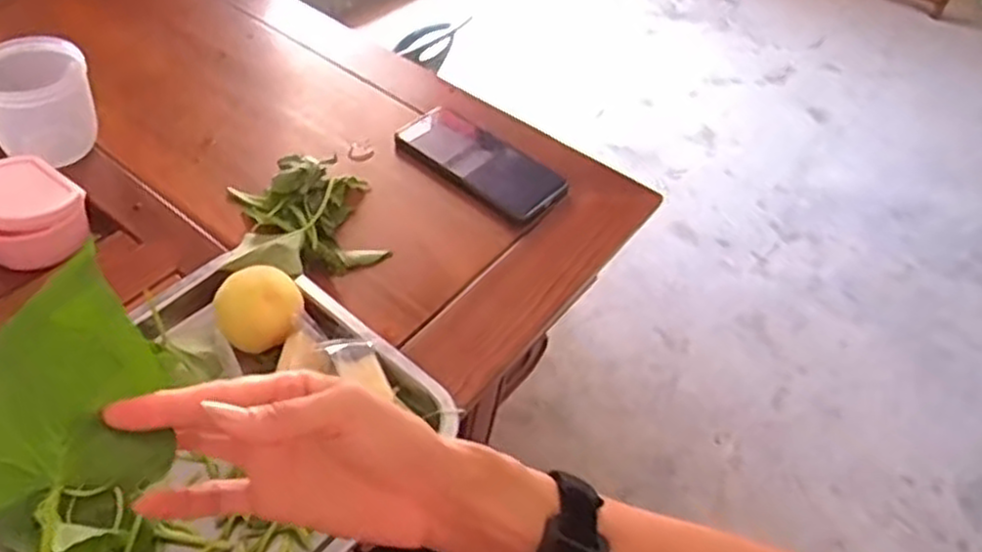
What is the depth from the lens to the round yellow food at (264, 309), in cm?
55.5
